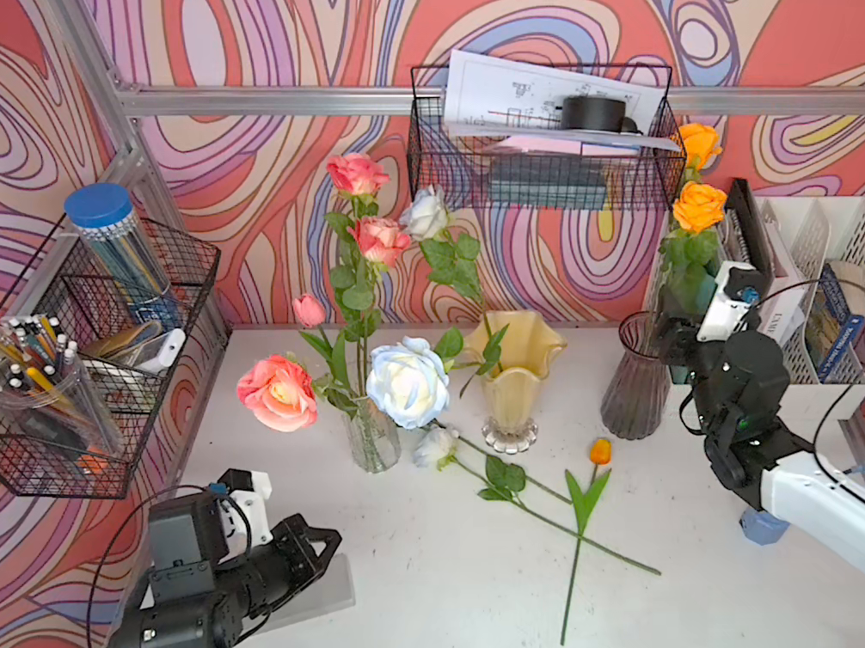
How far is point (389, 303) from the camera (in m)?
1.222
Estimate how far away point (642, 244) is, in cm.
113.2
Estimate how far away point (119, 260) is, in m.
0.743
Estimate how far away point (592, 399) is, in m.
1.114
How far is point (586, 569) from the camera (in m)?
0.918
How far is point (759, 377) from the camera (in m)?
0.601
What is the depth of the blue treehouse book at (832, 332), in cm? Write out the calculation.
Real size ≈ 16.1 cm
Edges: (817, 378), (846, 285)
Size in pixels = √((846 − 817)² + (378 − 285)²) = 97 px
Focal length ≈ 630 px
Depth = focal length × real size ÷ size in pixels = 630 × 16.1 ÷ 97 = 104.6 cm
